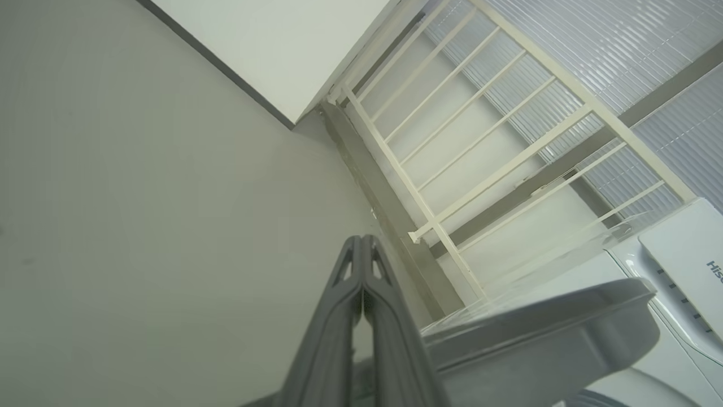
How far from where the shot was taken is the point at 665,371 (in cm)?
35.8

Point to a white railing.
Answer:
(480, 141)
